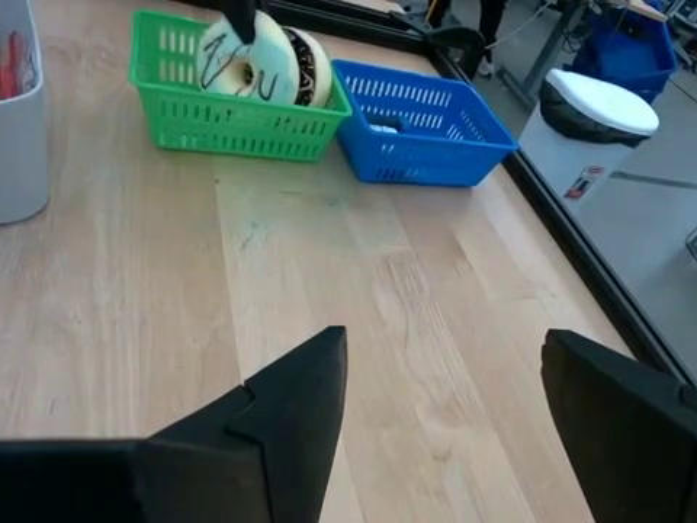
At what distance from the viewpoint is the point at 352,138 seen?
393mm

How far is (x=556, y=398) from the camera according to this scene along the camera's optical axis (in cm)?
9.3

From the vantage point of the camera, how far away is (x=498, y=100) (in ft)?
9.06

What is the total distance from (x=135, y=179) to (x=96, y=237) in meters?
0.06

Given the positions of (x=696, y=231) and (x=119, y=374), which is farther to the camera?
(x=696, y=231)

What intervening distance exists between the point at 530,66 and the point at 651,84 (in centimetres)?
85.6

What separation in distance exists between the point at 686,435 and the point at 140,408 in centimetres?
23.0

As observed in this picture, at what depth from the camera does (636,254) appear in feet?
6.79

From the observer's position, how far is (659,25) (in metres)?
2.46

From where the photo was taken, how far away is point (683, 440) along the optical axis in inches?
2.21

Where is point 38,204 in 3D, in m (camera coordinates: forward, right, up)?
(0.287, -0.176, 0.033)

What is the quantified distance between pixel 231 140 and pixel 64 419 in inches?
8.62

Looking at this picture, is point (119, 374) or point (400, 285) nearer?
point (119, 374)

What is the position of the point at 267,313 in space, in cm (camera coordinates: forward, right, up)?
(28.8, -4.7, -3.1)

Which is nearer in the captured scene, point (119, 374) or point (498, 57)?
point (119, 374)

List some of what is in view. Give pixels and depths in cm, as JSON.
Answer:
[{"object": "burger", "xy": [269, 66], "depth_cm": 35.1}]

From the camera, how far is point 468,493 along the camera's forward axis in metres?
0.24

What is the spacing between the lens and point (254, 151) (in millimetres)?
378
